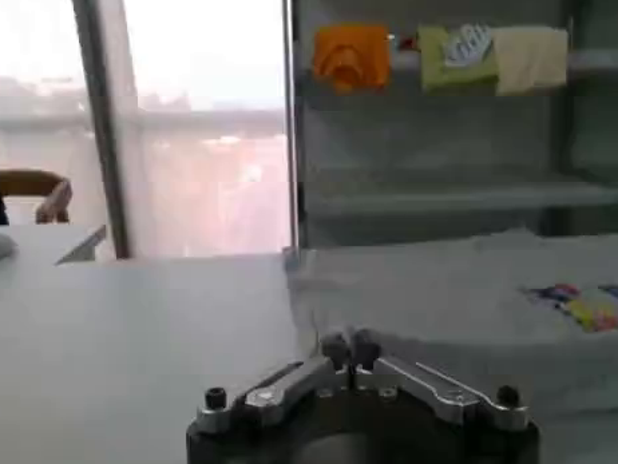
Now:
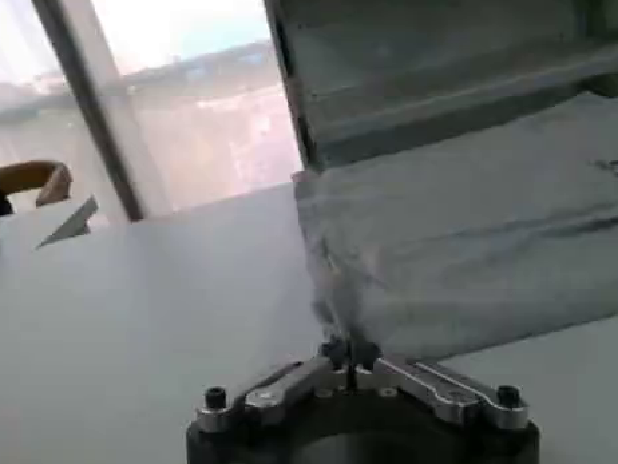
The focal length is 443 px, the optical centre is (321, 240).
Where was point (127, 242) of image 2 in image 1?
[135, 277]
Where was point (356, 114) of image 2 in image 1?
[348, 195]
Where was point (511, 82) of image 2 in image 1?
[485, 196]
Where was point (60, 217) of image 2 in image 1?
[74, 239]
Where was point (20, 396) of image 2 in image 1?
[51, 390]
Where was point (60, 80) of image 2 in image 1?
[84, 104]
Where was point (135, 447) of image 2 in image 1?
[149, 443]
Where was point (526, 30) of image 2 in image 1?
[506, 152]
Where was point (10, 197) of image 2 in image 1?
[6, 199]
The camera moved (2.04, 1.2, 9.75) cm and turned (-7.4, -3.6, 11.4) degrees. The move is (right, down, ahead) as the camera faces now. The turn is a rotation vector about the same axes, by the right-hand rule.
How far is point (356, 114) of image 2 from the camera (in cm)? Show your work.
In image 1: (348, 195)
Lens distortion: small
With the camera's turn undone = (348, 195) rotated by (7.4, 3.6, -11.4) degrees = (361, 129)
Parallax in y = 129 − 114 = 15 px
Pixels from centre = 129 − 240 = -111 px
Depth = (focal length × move down − pixels from centre × move ahead) / parallax = (443 × 1.2 − (-111) × 9.75) / 15 = (531.6 − (-1082.25)) / 15 = 1613.85 / 15 = 107.6 cm
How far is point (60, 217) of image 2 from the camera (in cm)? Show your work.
In image 1: (74, 239)
Lens distortion: small
With the camera's turn undone = (74, 239) rotated by (7.4, 3.6, -11.4) degrees = (108, 228)
Parallax in x = 108 − 60 = 48 px
Pixels from centre = 108 − 321 = -213 px
Depth = (focal length × move right − pixels from centre × move ahead) / parallax = (443 × 2.04 − (-213) × 9.75) / 48 = (903.72 − (-2076.75)) / 48 = 2980.47 / 48 = 62.1 cm
